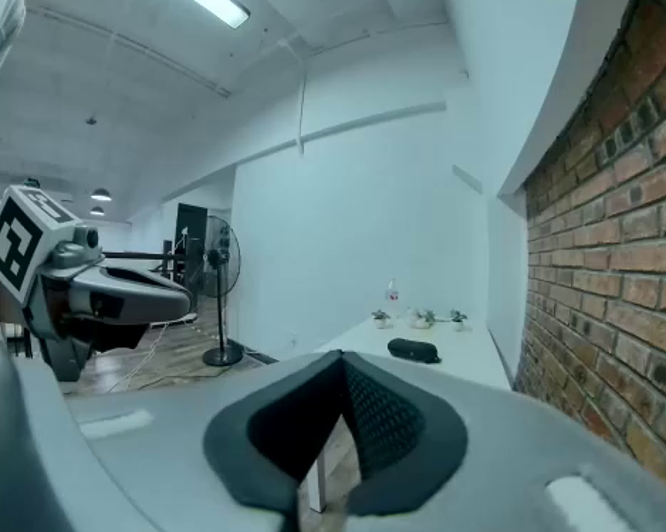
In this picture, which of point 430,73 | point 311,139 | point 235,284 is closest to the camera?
point 430,73

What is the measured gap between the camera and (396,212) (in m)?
1.33

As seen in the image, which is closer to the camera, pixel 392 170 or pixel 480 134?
pixel 480 134

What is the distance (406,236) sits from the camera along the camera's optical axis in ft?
4.28

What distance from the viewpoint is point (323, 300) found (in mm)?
1628

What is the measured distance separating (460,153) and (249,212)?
1.93 meters

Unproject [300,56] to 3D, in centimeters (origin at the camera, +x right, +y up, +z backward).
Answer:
(-37.4, 218.5, -163.8)

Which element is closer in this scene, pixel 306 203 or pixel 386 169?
pixel 386 169

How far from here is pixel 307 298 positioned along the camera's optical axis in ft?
5.59

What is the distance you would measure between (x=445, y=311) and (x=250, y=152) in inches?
91.32

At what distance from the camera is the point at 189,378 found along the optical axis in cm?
154.9

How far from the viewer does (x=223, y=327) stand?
7.726 feet

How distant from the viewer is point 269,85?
1.95 metres

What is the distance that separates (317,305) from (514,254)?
1341 mm

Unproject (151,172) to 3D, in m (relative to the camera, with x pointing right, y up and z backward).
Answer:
(-3.830, 1.864, -3.475)

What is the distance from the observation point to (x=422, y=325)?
3.002 feet

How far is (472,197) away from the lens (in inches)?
43.02

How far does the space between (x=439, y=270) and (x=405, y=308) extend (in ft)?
1.05

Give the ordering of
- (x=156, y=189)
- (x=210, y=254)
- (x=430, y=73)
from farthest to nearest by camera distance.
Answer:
(x=156, y=189)
(x=210, y=254)
(x=430, y=73)

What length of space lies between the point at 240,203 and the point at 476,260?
2.23 m

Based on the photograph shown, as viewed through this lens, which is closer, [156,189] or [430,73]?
[430,73]

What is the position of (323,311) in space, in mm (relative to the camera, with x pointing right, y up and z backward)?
(-77, -348, -1628)

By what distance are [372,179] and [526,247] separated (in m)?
1.04
